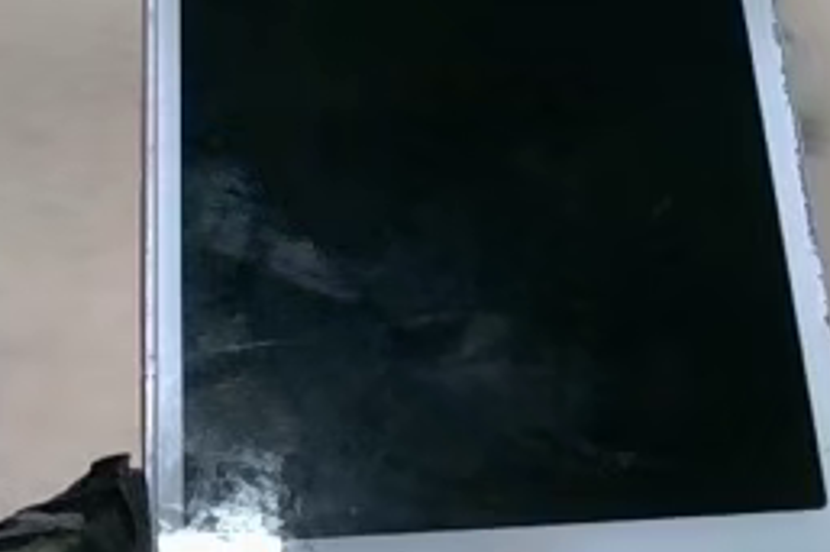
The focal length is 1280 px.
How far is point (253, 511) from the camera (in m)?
0.098
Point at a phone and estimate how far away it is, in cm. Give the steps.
Location: (502, 460)
Edges: (146, 206), (798, 180)
Apparent span = √((798 − 146)² + (206 − 180)²) = 653 px
Real span ≈ 5.4 cm
Distance = focal length × real span / apparent span = 1280 × 5.4 / 653 = 10.6 cm
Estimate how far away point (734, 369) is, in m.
0.099
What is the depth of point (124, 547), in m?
0.091
